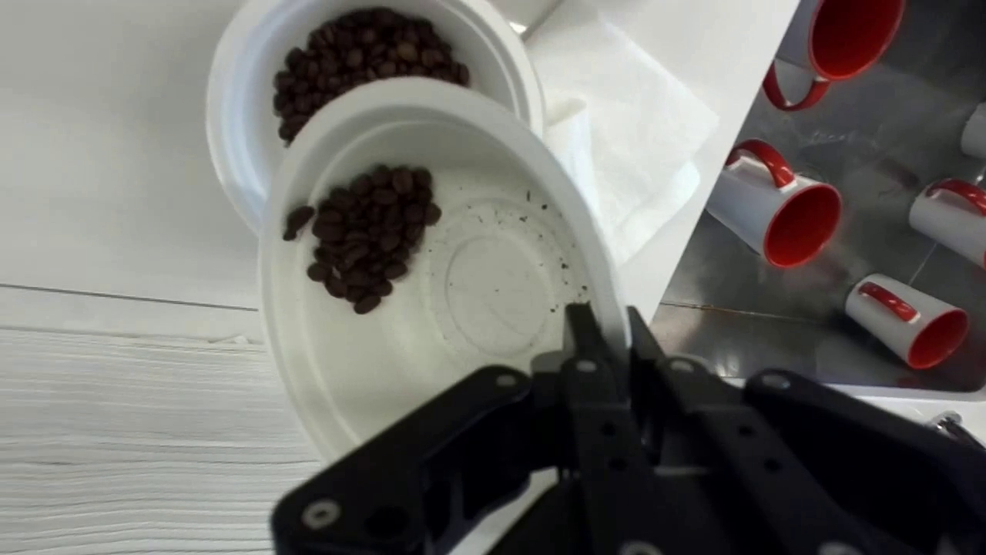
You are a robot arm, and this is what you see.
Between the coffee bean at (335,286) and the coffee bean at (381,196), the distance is four centimetres.
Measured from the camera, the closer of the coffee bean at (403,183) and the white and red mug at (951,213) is the coffee bean.
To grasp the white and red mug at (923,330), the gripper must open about eight centimetres.
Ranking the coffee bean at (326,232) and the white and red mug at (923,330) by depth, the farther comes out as the white and red mug.
